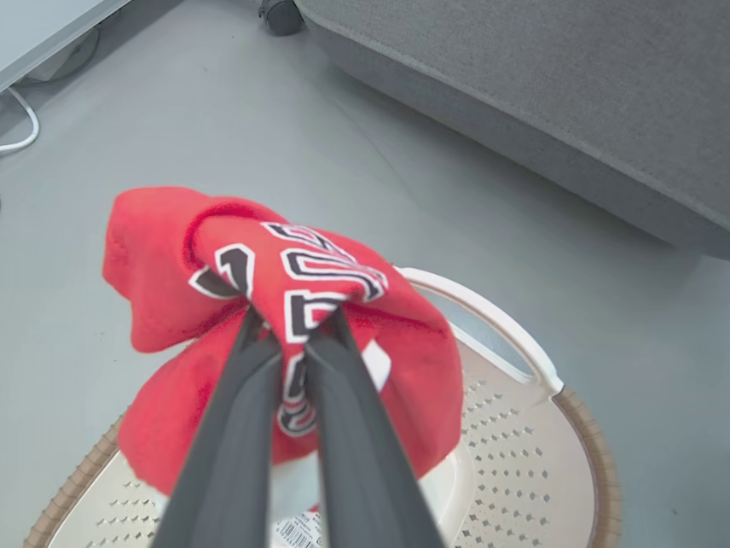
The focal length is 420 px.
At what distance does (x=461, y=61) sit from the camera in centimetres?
36.8

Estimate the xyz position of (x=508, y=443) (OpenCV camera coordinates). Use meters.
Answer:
(0.096, 0.114, 0.300)

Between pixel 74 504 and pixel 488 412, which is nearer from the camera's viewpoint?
pixel 74 504

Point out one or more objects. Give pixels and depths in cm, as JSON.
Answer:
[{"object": "red garment", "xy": [168, 243], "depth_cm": 9.6}, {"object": "basket", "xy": [526, 465], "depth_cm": 28.6}, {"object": "barcode label", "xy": [304, 533], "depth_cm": 33.1}]

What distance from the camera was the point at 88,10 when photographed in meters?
0.467

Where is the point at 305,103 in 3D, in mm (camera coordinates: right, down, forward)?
(-77, -224, 531)

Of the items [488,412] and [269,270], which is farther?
[488,412]

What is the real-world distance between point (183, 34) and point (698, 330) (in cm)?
73.3

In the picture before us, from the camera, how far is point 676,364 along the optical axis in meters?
0.433

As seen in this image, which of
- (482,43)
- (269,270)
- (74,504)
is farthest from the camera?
(482,43)

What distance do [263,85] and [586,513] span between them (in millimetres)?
547

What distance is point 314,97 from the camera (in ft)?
1.758

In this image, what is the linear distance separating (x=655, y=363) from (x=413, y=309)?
16.55 inches

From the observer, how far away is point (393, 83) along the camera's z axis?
449 millimetres

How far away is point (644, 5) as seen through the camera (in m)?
0.268

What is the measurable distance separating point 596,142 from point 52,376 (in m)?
0.528

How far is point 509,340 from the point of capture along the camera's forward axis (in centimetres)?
24.3

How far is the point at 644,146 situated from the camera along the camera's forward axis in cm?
33.5
